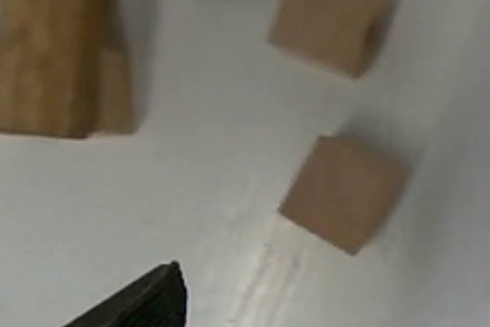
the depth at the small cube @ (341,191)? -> roughly 11.1 in
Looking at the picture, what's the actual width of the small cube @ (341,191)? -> roughly 1.3 in
